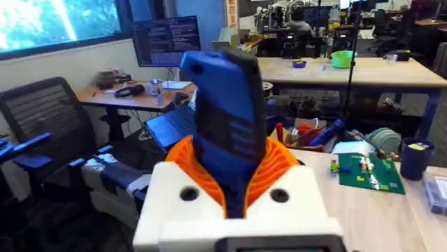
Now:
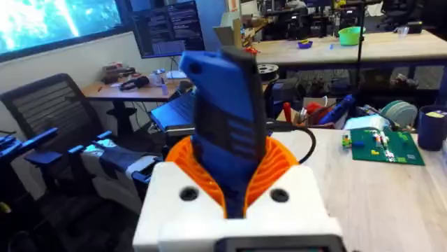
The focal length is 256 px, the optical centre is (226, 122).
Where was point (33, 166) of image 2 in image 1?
[20, 169]
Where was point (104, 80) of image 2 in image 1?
[99, 86]
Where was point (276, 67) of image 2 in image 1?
[270, 85]
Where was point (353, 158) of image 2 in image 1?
[340, 183]
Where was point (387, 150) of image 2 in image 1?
[371, 177]
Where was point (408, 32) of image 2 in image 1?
[397, 59]
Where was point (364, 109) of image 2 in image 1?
[352, 134]
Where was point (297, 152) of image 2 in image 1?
hidden
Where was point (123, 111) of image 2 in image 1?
[116, 118]
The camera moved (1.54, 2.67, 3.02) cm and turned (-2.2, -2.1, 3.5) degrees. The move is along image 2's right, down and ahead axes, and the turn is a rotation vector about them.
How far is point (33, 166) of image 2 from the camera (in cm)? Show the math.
In image 1: (20, 169)
Lens distortion: small
With the camera's turn undone = (20, 169) rotated by (2.2, 2.1, -3.5) degrees = (39, 169)
Disparity in x = 39 − 33 = 6 px, too small to triangulate
Estimated depth ≈ 193.2 cm
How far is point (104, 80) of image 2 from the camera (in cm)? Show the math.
In image 1: (99, 86)
Lens distortion: small
With the camera's turn undone = (99, 86) rotated by (2.2, 2.1, -3.5) degrees = (108, 84)
Disparity in x = 108 − 104 = 4 px, too small to triangulate
Estimated depth ≈ 222.4 cm
